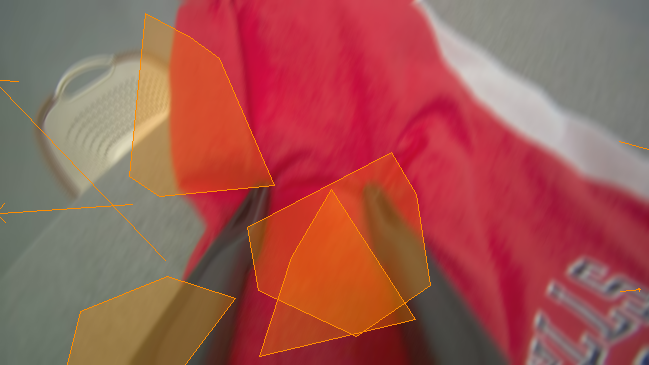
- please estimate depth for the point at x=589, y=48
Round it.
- 0.17 m.
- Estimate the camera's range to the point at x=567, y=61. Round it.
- 0.16 m.
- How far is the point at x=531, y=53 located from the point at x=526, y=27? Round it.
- 0.04 m.
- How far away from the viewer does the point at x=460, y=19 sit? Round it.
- 0.19 m.
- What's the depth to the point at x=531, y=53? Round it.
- 0.17 m.
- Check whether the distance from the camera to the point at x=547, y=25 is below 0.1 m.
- No.
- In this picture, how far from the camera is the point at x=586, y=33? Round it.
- 0.18 m.
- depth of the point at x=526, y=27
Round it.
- 0.19 m.
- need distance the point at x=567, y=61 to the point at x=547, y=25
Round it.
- 0.05 m.
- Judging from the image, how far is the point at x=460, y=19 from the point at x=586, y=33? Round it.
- 0.10 m.
